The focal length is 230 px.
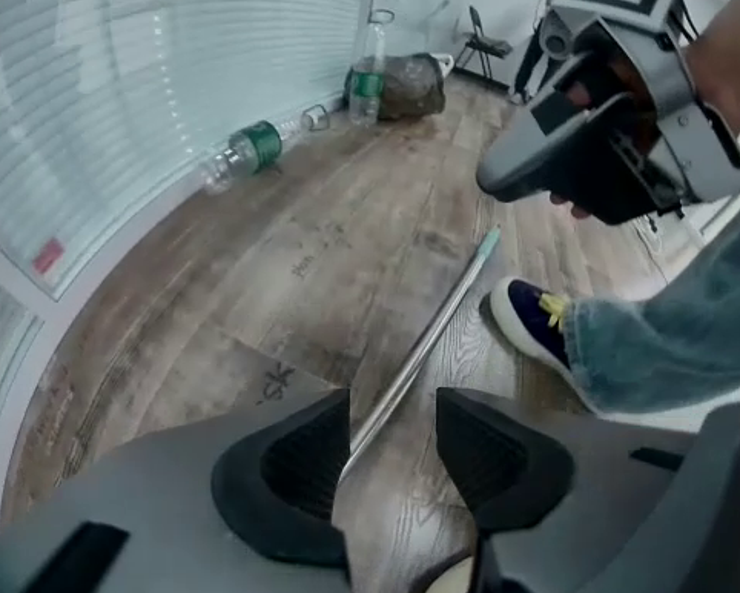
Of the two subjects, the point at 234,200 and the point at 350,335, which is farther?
the point at 234,200

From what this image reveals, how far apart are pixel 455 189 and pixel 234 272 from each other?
18.46 inches

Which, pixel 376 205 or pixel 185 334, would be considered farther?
pixel 376 205

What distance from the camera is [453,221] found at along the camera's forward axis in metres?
0.41

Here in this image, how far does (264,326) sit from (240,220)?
0.660 feet

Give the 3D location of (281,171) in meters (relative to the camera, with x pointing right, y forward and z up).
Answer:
(-0.189, 0.435, 0.257)

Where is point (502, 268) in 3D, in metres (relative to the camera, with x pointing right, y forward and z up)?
(0.230, 0.361, 0.047)

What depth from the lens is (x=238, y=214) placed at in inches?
14.10

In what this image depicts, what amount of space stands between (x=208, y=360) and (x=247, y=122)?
1.644ft

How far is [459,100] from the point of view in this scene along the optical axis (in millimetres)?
1054

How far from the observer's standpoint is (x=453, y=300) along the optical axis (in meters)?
0.31

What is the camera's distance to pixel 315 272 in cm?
31.3

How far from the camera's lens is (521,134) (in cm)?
9.5

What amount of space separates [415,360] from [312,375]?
0.12 m

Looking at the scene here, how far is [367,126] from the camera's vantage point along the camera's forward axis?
0.61 meters

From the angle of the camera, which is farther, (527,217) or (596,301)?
(527,217)

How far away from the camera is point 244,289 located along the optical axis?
28.8 centimetres

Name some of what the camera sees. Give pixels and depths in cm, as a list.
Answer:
- floor [211,331]: 25.4 cm
